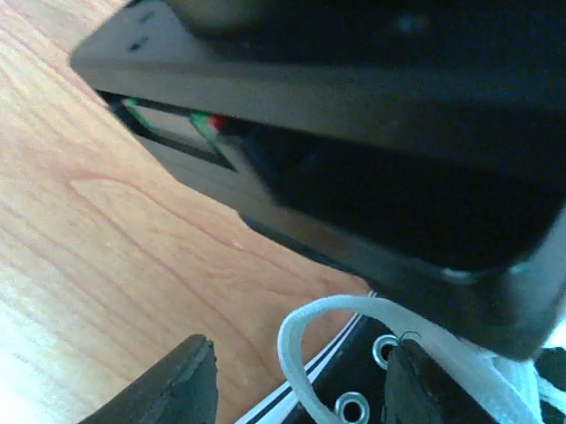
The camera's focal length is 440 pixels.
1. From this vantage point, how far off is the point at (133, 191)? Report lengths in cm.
13.6cm
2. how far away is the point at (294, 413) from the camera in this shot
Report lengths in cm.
10.7cm
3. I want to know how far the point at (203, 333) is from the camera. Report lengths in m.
0.133m
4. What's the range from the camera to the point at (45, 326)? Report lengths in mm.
122mm
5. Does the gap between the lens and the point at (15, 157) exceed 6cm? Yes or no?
Yes
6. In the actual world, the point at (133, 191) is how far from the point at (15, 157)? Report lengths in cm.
3.4cm
